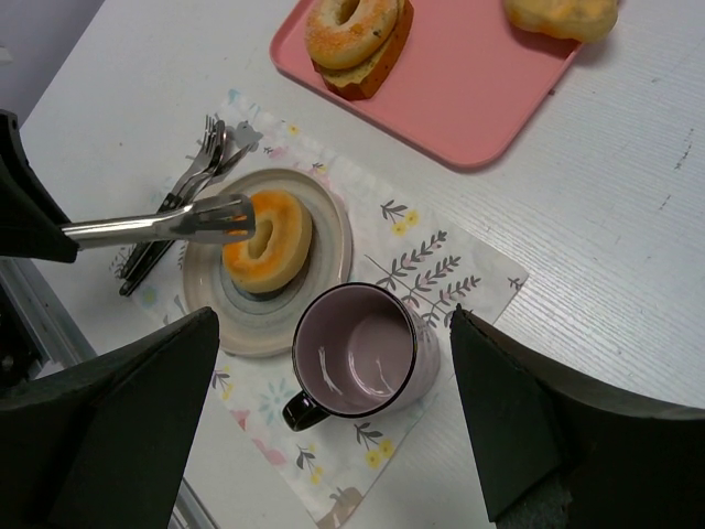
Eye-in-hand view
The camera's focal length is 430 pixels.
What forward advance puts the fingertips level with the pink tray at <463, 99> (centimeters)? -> 28.6 cm.
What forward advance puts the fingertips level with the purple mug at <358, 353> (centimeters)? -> 9.6 cm.
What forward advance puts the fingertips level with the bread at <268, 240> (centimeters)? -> 18.8 cm.
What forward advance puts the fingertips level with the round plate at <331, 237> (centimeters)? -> 19.7 cm.
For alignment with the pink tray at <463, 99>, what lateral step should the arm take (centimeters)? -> Right by 10.5 cm.
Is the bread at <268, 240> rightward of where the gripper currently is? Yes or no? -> No.
